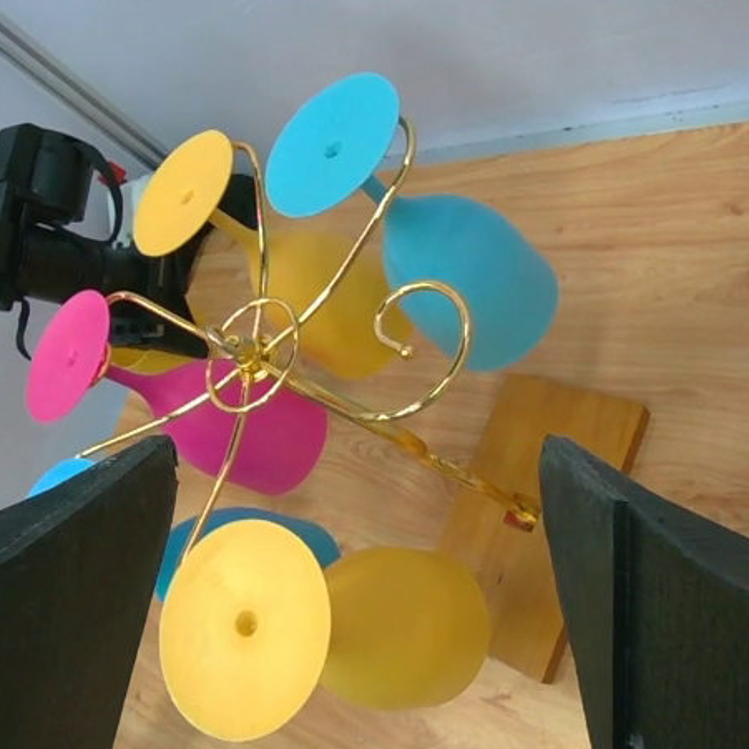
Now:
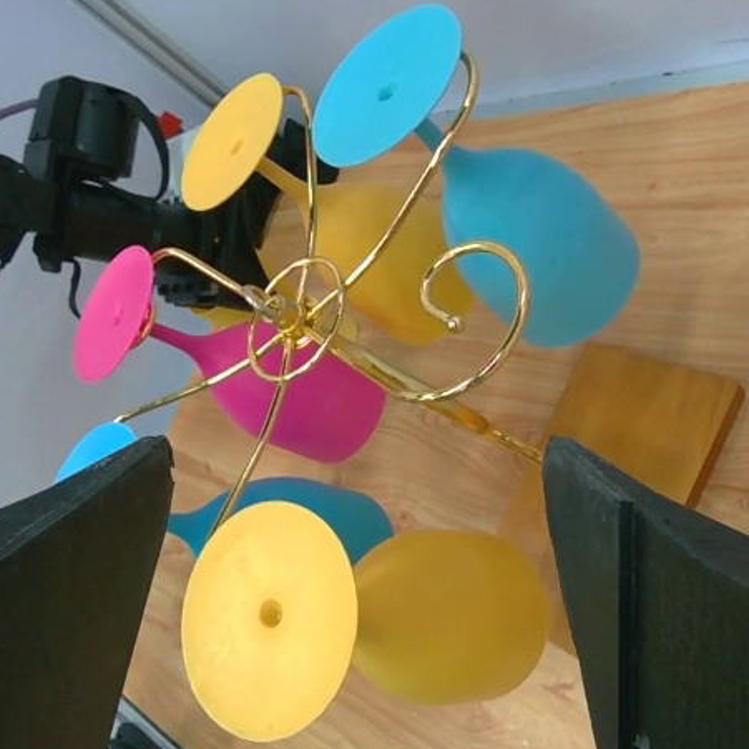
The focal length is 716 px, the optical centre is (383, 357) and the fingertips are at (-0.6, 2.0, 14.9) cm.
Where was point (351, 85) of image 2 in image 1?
[299, 143]
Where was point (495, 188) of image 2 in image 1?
[431, 232]
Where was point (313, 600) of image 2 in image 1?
[288, 609]
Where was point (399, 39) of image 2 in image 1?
[343, 104]
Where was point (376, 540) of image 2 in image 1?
[325, 564]
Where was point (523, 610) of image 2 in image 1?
[469, 623]
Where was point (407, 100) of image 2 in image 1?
[353, 158]
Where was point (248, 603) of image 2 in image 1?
[224, 615]
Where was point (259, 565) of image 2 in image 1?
[234, 579]
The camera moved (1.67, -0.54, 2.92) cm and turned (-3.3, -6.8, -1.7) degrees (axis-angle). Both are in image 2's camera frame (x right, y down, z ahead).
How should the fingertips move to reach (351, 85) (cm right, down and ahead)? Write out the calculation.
Same point in image 1: (299, 143)
Lens distortion: small
With the camera's turn undone = (299, 143) rotated by (3.3, 6.8, 1.7) degrees = (391, 98)
Shift in x = 391 - 351 = 40 px
Pixels from centre = 391 - 383 = 8 px
Depth = (focal length * move right - pixels from centre * move ahead) / shift = (716 * 1.67 - 8 * 2.92) / 40 = (1195.72 - 23.36) / 40 = 1172.36 / 40 = 29.3 cm
Right of the camera = (x - centre x) * depth / focal length = (351 - 383) * 29.3 / 716 = -1.3 cm
Down from the camera = (y - centre y) * depth / focal length = (85 - 357) * 29.3 / 716 = -11.1 cm
From the fingertips = (right, down, depth) - fingertips = (-1.3, -11.1, 29.3) - (-0.6, 2.0, 14.9) = (-0.7, -13.1, 14.4) cm
Between the fingers? no
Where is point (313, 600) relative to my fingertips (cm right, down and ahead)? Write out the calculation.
Same point in image 1: (288, 609)
Lens distortion: small
With the camera's turn undone = (288, 609) rotated by (3.3, 6.8, 1.7) degrees = (368, 560)
Shift in x = 368 - 313 = 55 px
Pixels from centre = 368 - 383 = -15 px
Depth = (focal length * move right - pixels from centre * move ahead) / shift = (716 * 1.67 - (-15) * 2.92) / 55 = (1195.72 - (-43.8)) / 55 = 1239.52 / 55 = 22.5 cm
Right of the camera = (x - centre x) * depth / focal length = (313 - 383) * 22.5 / 716 = -2.2 cm
Down from the camera = (y - centre y) * depth / focal length = (600 - 357) * 22.5 / 716 = 7.6 cm
From the fingertips = (right, down, depth) - fingertips = (-2.2, 7.6, 22.5) - (-0.6, 2.0, 14.9) = (-1.6, 5.6, 7.6) cm
Between the fingers? no
